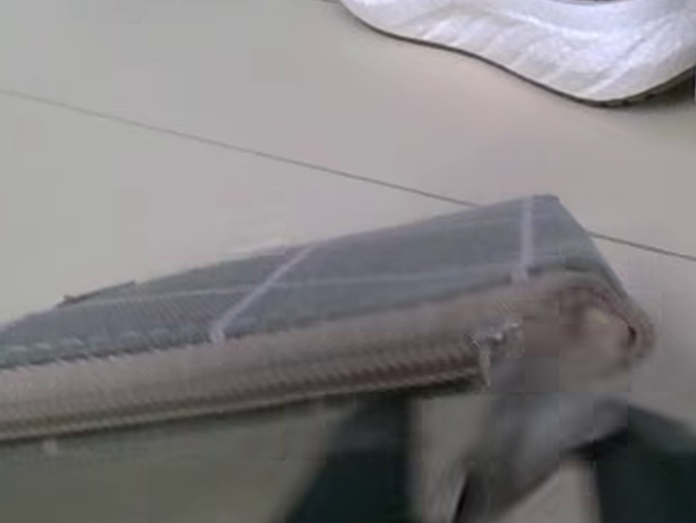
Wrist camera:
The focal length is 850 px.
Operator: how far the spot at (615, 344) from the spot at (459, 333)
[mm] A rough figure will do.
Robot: 16
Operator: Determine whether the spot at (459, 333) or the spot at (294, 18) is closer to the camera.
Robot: spot at (459, 333)
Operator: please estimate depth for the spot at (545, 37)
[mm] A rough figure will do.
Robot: 349
